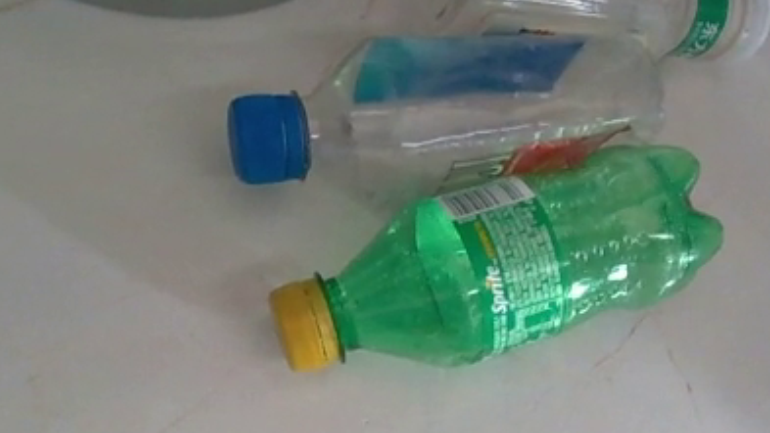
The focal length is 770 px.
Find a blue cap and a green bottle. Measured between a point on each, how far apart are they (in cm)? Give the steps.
Blue cap: pixel (269, 132), depth ~ 25.4 cm
Green bottle: pixel (490, 269), depth ~ 24.6 cm
Difference across the image ~ 8.6 cm
Depth difference = 25.4 - 24.6 = 0.8 cm
Distance = sqrt(difference across the image**2 + depth difference**2) = sqrt(8.6**2 + 0.8**2) = 8.6 cm
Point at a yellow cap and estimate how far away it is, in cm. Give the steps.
Location: (298, 304)
Edge pixels: (292, 285), (319, 367)
Span in the image = sqrt((319 - 292)**2 + (367 - 285)**2) = 86 px
Actual span ~ 2.8 cm
Depth = focal length * actual span / span in the image = 770 * 2.8 / 86 = 25.1 cm
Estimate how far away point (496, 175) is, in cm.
27.4
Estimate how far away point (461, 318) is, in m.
0.250
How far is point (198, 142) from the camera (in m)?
0.287
